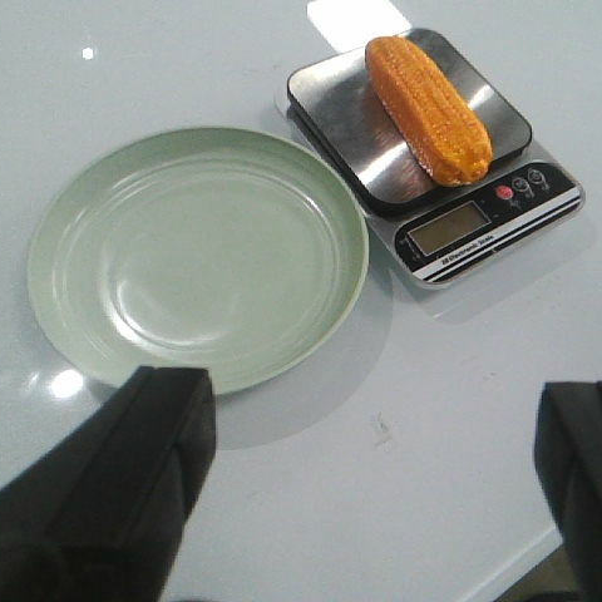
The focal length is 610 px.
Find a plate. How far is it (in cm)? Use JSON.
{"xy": [208, 247], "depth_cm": 39.7}
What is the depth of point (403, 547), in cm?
32.0
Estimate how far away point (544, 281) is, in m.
0.42
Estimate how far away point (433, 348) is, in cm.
38.2
